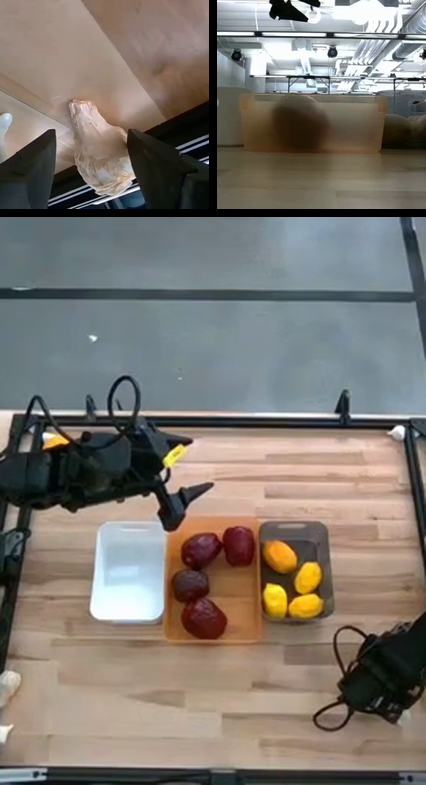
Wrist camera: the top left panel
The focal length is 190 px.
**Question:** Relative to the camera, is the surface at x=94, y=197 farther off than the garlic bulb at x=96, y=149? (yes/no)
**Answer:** Yes

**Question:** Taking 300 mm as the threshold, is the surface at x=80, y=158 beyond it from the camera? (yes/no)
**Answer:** No

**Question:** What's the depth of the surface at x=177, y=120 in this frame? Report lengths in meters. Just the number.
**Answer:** 0.145

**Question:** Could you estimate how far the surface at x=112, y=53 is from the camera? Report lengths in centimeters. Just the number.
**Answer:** 8.4

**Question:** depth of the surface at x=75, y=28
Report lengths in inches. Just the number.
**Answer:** 2.8

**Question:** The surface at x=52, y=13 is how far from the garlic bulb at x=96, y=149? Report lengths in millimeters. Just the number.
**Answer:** 75

